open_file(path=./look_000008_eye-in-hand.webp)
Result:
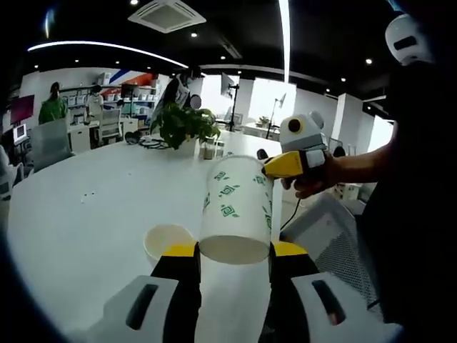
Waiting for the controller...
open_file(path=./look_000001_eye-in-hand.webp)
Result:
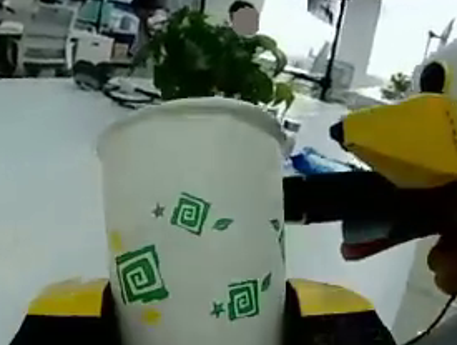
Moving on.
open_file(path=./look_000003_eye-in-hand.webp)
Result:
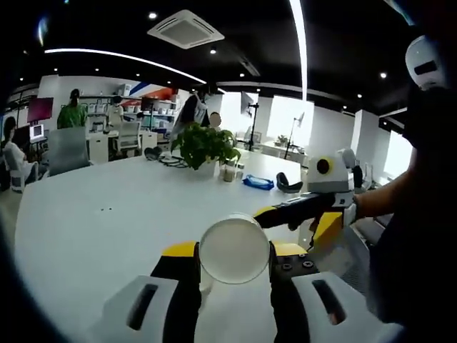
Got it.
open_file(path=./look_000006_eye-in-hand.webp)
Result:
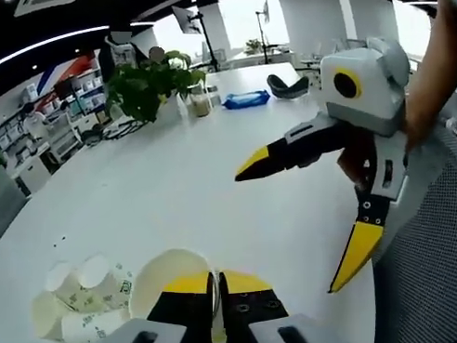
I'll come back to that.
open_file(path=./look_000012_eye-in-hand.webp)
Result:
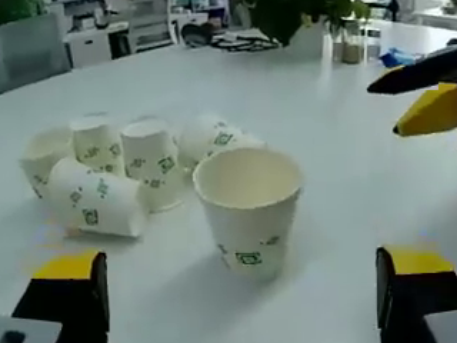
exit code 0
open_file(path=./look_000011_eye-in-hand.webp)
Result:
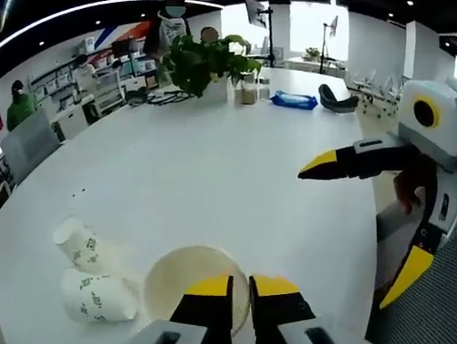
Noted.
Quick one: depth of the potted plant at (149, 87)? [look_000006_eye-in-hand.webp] 57.2 cm
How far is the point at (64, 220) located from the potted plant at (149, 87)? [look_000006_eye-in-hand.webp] 49.2 cm
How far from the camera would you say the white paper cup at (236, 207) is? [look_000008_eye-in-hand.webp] 10.7 cm
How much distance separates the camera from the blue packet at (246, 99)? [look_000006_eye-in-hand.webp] 70.1 cm
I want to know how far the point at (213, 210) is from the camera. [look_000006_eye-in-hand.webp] 32.6 cm
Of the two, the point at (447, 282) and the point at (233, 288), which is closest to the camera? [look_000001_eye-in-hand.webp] The point at (233, 288)
